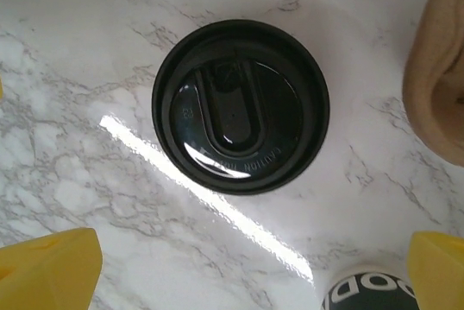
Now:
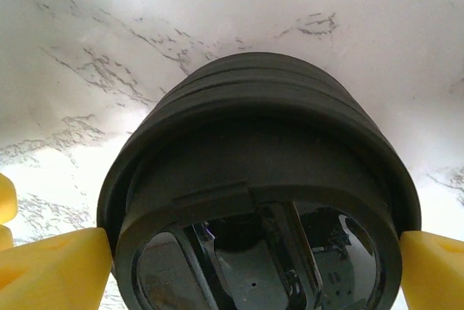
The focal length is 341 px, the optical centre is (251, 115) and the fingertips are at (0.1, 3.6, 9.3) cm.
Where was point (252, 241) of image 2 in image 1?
[234, 87]
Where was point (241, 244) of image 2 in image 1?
[228, 89]
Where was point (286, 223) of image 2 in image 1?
[250, 71]
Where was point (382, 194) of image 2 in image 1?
[304, 80]
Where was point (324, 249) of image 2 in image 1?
[270, 95]
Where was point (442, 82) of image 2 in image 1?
[366, 39]
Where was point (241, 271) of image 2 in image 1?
[227, 106]
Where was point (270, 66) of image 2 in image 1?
[257, 21]
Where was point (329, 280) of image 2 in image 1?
[272, 116]
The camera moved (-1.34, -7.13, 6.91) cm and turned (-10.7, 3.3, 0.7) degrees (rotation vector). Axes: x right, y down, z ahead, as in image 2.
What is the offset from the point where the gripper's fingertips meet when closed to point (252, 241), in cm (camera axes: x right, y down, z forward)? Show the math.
Same point in image 1: (234, 87)
Lens distortion: small
With the camera's turn undone = (234, 87) rotated by (10.7, -3.3, -0.7) degrees = (213, 21)
Parallax in y = 21 − 241 = -220 px
Pixels from centre = 21 − 115 = -94 px
Depth = (focal length × move down − pixels from centre × move ahead) ÷ parallax = (341 × (-7.13) − (-94) × 6.91) ÷ (-220) = (-2431.33 − (-649.54)) ÷ (-220) = -1781.79 ÷ (-220) = 8.1 cm
Right of the camera = (x − centre x) × depth ÷ focal length = (252 − 251) × 8.1 ÷ 341 = 0.0 cm
Down from the camera = (y − centre y) × depth ÷ focal length = (241 − 115) × 8.1 ÷ 341 = 3.0 cm
From the fingertips = (right, down, depth) − fingertips = (0.0, 3.0, 8.1) − (0.1, 3.6, 9.3) = (-0.1, -0.6, -1.2) cm
Between the fingers? maybe
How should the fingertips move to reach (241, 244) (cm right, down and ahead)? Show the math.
Same point in image 1: (228, 89)
Lens distortion: small
With the camera's turn undone = (228, 89) rotated by (10.7, -3.3, -0.7) degrees = (206, 23)
Parallax in y = 23 − 244 = -221 px
Pixels from centre = 23 − 115 = -92 px
Depth = (focal length × move down − pixels from centre × move ahead) ÷ parallax = (341 × (-7.13) − (-92) × 6.91) ÷ (-221) = (-2431.33 − (-635.72)) ÷ (-221) = -1795.61 ÷ (-221) = 8.1 cm
Right of the camera = (x − centre x) × depth ÷ focal length = (241 − 251) × 8.1 ÷ 341 = -0.2 cm
Down from the camera = (y − centre y) × depth ÷ focal length = (244 − 115) × 8.1 ÷ 341 = 3.1 cm
From the fingertips = (right, down, depth) − fingertips = (-0.2, 3.1, 8.1) − (0.1, 3.6, 9.3) = (-0.3, -0.5, -1.2) cm
Between the fingers? yes
